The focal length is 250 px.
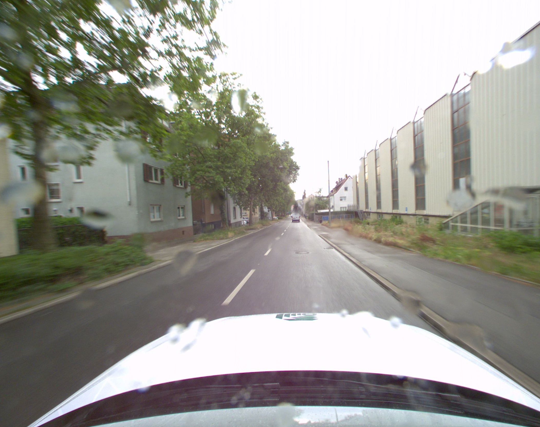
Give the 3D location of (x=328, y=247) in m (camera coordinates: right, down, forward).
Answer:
(3.04, 1.72, 12.52)

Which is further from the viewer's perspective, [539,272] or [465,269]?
[465,269]

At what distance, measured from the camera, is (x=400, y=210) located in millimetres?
26721

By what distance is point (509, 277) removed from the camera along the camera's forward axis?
4743mm

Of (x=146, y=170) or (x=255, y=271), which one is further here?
(x=146, y=170)

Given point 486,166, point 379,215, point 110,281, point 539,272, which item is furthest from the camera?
point 379,215

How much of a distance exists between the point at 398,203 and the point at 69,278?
29010 millimetres

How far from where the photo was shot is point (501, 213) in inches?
382

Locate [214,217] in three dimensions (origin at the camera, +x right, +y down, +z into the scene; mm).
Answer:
(-7595, 522, 35851)

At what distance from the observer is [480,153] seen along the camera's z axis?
14473mm

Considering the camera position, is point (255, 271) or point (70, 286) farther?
point (255, 271)

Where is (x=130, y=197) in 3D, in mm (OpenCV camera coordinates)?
(-10043, -1162, 19338)

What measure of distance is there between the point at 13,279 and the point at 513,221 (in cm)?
1520

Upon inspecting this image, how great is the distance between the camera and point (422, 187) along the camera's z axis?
21.8 metres

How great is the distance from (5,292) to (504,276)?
9.69m

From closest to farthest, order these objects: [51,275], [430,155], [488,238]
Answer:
[51,275], [488,238], [430,155]

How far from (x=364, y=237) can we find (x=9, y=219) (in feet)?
56.8

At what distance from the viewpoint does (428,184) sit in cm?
2051

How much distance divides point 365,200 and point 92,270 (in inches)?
1560

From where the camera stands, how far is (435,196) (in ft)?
64.1

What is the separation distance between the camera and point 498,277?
4776mm

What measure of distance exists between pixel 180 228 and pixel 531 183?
2640 cm

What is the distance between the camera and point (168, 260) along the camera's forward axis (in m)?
9.63
